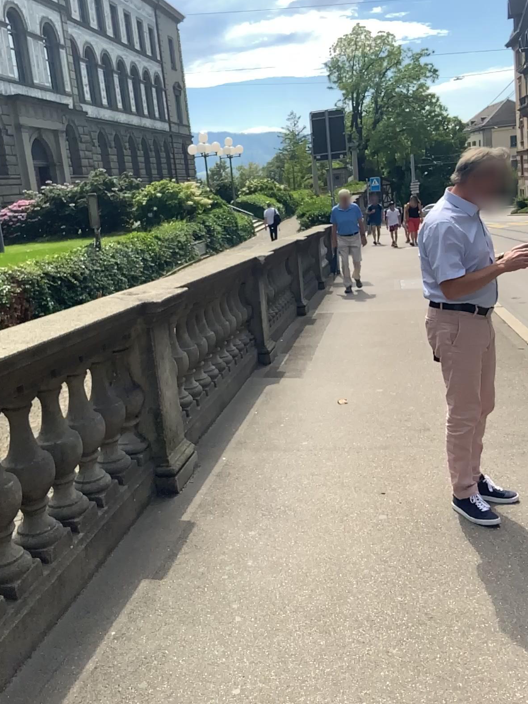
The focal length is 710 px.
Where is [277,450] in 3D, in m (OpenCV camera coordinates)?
(0.08, 0.59, 4.34)

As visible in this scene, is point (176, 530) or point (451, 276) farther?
point (176, 530)

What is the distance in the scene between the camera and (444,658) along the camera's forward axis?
235 cm

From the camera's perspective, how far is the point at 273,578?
114 inches

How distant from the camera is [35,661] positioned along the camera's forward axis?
2388 millimetres

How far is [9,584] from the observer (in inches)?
94.2

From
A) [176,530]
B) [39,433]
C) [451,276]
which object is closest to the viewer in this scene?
[39,433]

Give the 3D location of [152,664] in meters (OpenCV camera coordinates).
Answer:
(-0.36, 1.02, 2.36)

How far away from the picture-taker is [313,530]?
10.8ft

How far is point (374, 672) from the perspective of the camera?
230 cm

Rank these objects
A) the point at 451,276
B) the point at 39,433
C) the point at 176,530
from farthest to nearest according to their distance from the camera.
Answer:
the point at 176,530, the point at 451,276, the point at 39,433

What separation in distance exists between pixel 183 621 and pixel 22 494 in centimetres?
74

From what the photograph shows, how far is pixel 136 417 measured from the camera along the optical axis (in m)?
3.61

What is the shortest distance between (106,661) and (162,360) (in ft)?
5.60

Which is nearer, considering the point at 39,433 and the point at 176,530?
the point at 39,433

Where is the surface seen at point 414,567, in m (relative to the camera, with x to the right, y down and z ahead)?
(0.60, 0.86, 2.91)

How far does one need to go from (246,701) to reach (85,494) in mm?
1251

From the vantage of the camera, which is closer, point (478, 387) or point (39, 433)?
point (39, 433)

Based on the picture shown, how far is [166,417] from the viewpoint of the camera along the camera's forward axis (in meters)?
3.82

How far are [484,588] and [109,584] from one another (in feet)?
4.77

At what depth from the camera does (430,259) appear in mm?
3153

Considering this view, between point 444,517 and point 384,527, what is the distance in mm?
296

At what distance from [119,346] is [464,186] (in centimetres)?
176
